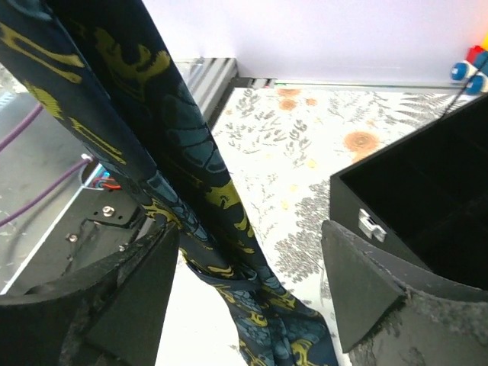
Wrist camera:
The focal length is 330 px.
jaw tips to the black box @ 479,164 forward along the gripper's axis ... 15.7 cm
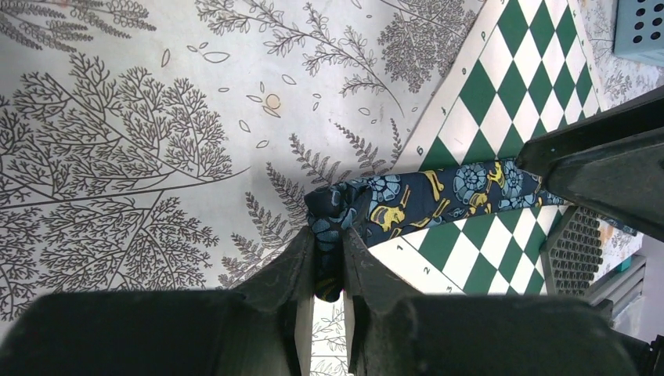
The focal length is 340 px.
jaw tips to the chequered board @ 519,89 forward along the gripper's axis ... 17.8 cm
